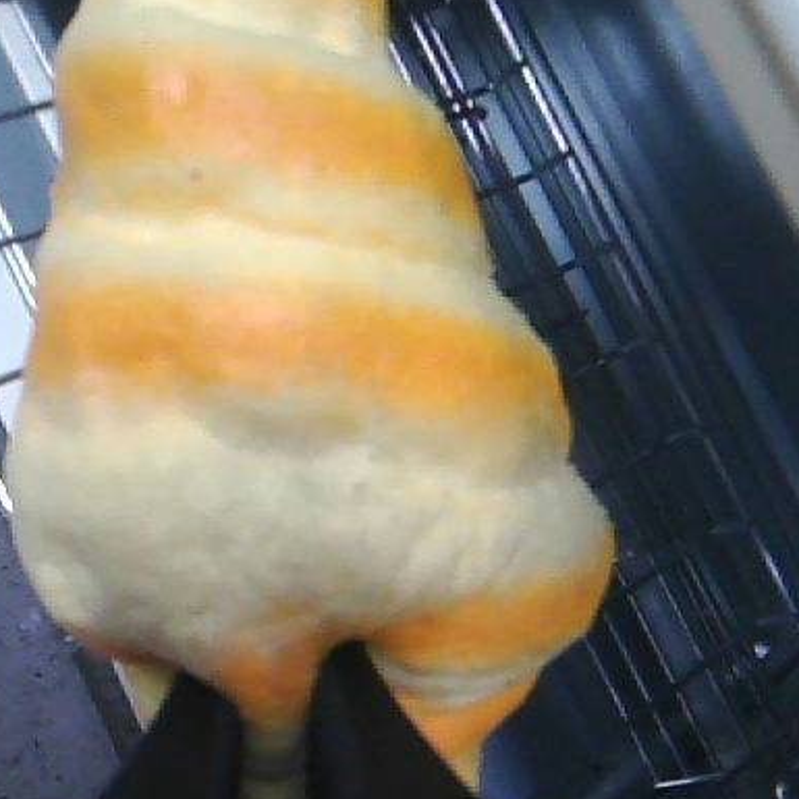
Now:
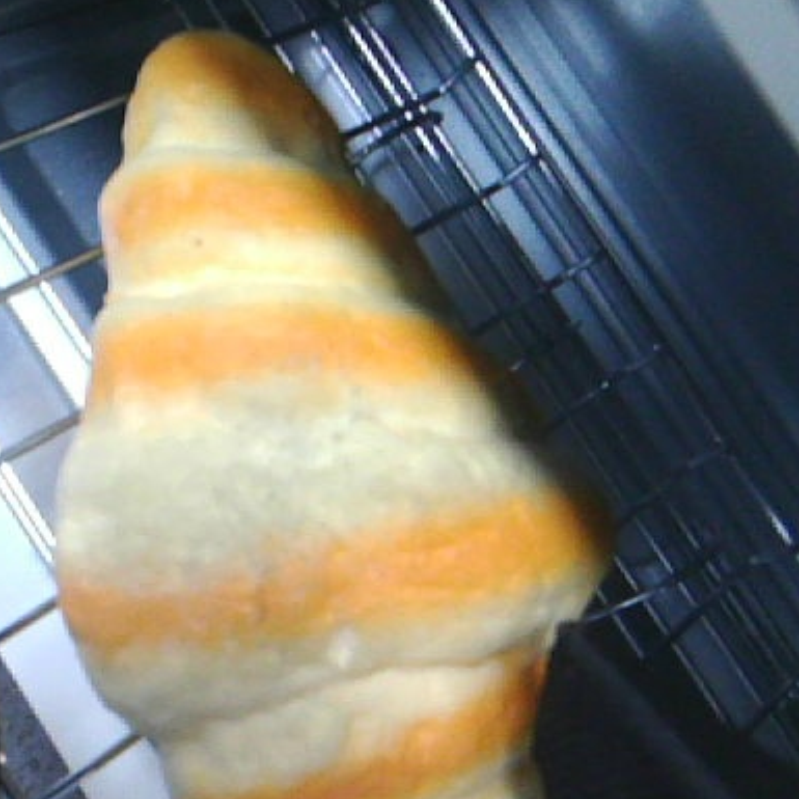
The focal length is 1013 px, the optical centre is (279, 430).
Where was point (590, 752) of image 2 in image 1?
on the gripper
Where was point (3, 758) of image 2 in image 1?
on the gripper
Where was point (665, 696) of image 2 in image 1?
on the gripper
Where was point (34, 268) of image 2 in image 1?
hidden
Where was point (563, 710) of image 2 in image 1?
on the gripper
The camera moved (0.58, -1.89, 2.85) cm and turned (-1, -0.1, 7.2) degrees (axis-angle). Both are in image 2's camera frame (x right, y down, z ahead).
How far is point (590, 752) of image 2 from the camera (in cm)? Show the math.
Match in image 1: it moves with the camera, so can't triangulate
Estimated depth ≈ 10.0 cm
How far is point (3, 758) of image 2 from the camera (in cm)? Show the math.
Match in image 1: it moves with the camera, so can't triangulate
Estimated depth ≈ 11.0 cm
